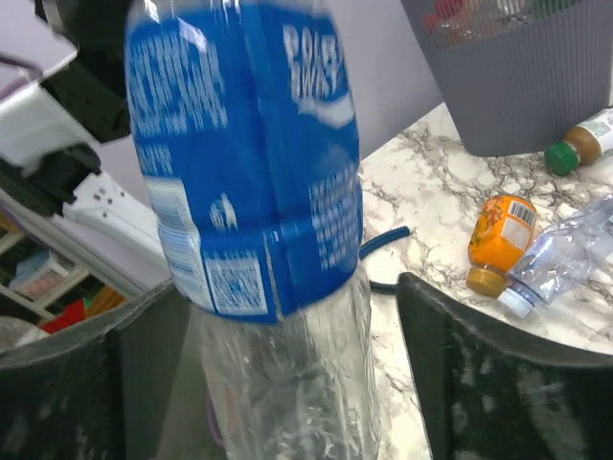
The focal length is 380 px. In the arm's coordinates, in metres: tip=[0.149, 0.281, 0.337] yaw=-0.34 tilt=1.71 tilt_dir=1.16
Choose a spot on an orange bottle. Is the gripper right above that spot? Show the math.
Orange bottle: pixel (503, 232)
Going straight down, the gripper lands: below the picture
Offset right in the picture ≈ 0.120 m
Offset up in the picture ≈ 0.222 m
Picture right, in the arm's axes = (cos(yaw), sin(yaw)) = (cos(-0.34), sin(-0.34)) = (0.943, -0.333)
Picture up, in the arm's axes = (-sin(yaw), cos(yaw)) = (0.333, 0.943)
Move = offset right × picture right + offset up × picture up = 0.120 × (0.943, -0.333) + 0.222 × (0.333, 0.943) = (0.187, 0.169) m
Goal = tip + move = (0.149, 0.281) + (0.187, 0.169) = (0.336, 0.450) m
Distance to move = √(0.187² + 0.169²) = 0.252 m
Lined up (within 0.02 m)? 0.252 ≥ 0.02, so no
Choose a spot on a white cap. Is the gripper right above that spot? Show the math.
White cap: pixel (510, 297)
Going straight down, the gripper lands: below the picture
Offset right in the picture ≈ 0.097 m
Offset up in the picture ≈ 0.157 m
Picture right, in the arm's axes = (cos(yaw), sin(yaw)) = (cos(-0.34), sin(-0.34)) = (0.943, -0.333)
Picture up, in the arm's axes = (-sin(yaw), cos(yaw)) = (0.333, 0.943)
Move = offset right × picture right + offset up × picture up = 0.097 × (0.943, -0.333) + 0.157 × (0.333, 0.943) = (0.144, 0.116) m
Goal = tip + move = (0.149, 0.281) + (0.144, 0.116) = (0.293, 0.397) m
Distance to move = √(0.144² + 0.116²) = 0.185 m
Lined up (within 0.02 m)? 0.185 ≥ 0.02, so no
